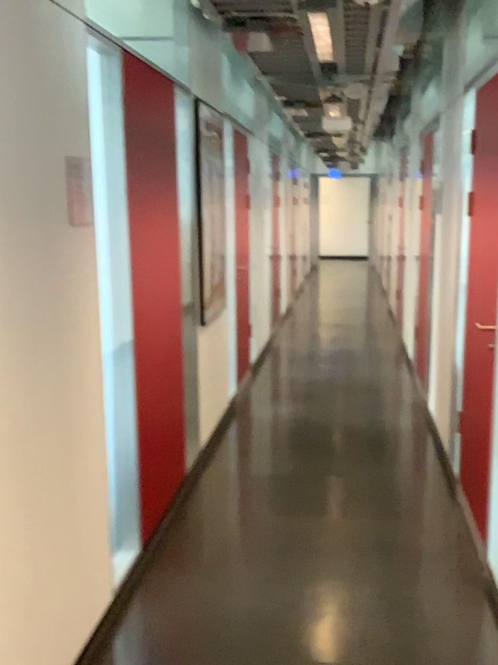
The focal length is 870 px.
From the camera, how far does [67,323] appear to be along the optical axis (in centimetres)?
283

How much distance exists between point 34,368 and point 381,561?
1990 mm

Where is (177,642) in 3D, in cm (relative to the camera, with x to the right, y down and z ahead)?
(-26, 112, 312)

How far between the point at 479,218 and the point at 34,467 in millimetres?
2096

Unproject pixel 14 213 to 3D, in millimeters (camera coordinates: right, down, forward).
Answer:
(-619, -312, 2376)

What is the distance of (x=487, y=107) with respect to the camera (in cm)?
352

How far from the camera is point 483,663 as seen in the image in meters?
2.93

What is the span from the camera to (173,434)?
14.5ft

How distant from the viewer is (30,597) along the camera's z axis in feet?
8.23

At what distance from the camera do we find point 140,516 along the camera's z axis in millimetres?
3880

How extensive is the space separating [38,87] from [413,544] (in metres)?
2.61

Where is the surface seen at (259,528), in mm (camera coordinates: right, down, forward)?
(48, 954, 4220)

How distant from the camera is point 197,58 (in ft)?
16.6

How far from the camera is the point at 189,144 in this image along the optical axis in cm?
502

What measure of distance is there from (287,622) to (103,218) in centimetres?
170

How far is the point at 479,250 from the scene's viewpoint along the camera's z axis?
3655 mm
